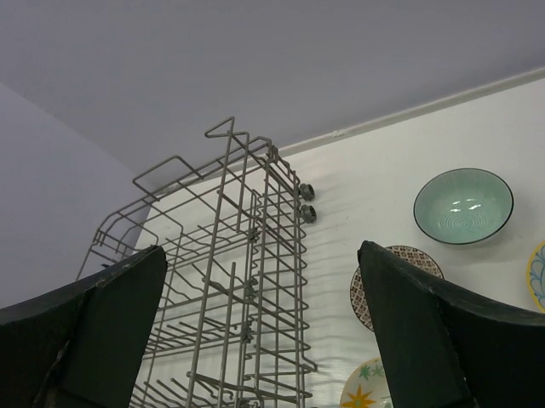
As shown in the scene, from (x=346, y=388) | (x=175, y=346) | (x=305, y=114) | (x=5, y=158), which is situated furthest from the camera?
(x=5, y=158)

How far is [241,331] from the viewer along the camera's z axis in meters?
0.529

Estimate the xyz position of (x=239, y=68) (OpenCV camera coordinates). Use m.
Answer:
(-0.065, -0.259, 0.626)

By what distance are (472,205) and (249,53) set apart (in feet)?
1.433

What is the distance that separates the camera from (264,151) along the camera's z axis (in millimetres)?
823

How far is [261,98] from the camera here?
67.9 centimetres

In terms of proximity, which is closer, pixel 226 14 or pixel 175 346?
pixel 226 14

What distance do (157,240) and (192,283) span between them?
25.0 cm

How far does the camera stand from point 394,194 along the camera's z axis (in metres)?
0.547

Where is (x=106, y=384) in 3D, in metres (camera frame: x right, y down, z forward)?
(-0.048, 0.051, 0.095)

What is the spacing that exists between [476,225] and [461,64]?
0.937 feet

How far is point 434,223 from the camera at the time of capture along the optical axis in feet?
1.488

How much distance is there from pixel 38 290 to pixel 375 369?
2.471 feet

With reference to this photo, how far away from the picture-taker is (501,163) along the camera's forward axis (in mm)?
471

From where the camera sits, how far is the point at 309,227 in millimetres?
613

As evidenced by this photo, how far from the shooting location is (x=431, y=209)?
457mm

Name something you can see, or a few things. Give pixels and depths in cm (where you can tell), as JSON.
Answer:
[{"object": "rack", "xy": [223, 213]}, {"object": "teal bowl", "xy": [464, 206], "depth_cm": 44.3}, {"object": "patterned bowl", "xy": [417, 257]}]

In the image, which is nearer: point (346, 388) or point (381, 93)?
point (346, 388)
